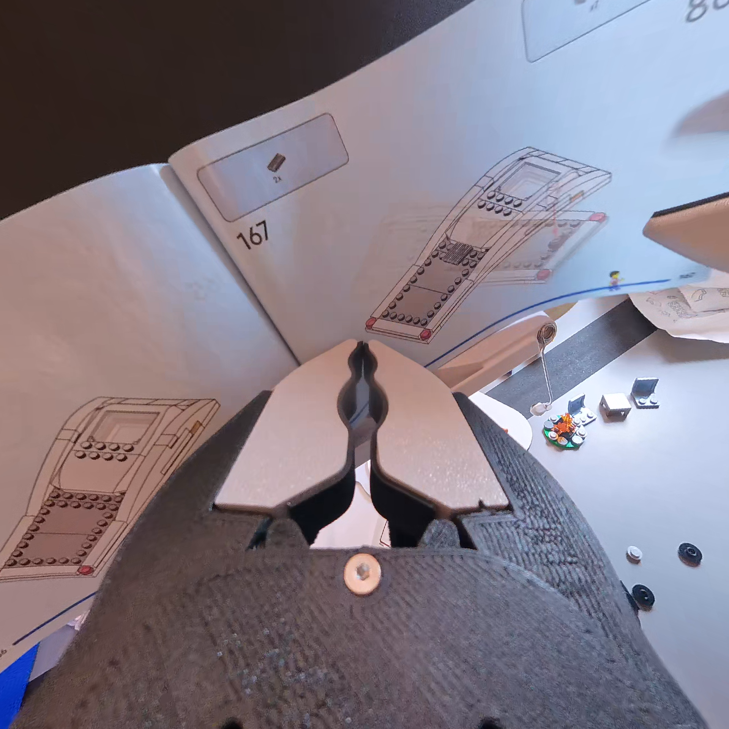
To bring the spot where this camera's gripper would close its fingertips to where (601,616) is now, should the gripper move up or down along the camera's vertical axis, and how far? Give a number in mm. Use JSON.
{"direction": "down", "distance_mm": 49}

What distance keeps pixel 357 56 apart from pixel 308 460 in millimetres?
132

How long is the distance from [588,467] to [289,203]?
0.30m

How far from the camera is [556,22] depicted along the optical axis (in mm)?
101

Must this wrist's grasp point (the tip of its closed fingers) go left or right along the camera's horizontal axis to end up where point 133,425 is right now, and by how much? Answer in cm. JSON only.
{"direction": "left", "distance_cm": 8.2}

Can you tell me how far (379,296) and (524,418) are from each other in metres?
0.23

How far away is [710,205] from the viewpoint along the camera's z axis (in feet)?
0.29

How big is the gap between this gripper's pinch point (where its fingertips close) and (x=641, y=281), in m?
0.14

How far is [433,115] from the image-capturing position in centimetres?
11.5

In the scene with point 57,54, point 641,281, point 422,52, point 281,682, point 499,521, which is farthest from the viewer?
point 641,281

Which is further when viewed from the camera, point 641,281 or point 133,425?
point 641,281

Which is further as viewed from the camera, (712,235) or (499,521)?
(712,235)

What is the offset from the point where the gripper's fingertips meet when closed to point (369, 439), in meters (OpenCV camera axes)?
(0.003, 0.045, 0.003)

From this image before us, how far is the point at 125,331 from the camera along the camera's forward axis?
10.0cm

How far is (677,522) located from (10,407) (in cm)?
36.7

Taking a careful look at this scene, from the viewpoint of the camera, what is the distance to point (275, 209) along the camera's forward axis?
109 mm

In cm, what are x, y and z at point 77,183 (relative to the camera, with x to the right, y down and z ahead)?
(-8.7, -5.4, 9.2)

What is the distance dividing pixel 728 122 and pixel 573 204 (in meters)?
0.05

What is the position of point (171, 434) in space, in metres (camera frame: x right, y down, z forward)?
(-0.072, 0.026, 0.114)

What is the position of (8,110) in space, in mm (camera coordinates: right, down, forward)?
(-97, -70, 84)

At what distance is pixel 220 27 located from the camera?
9.2cm

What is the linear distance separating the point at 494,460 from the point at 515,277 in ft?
0.35

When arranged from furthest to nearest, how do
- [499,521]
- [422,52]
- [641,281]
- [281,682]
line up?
[641,281] > [422,52] > [499,521] > [281,682]

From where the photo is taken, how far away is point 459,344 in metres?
0.16

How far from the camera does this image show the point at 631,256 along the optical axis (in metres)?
0.14

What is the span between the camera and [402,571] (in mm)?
50

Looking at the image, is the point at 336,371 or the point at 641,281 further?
the point at 641,281
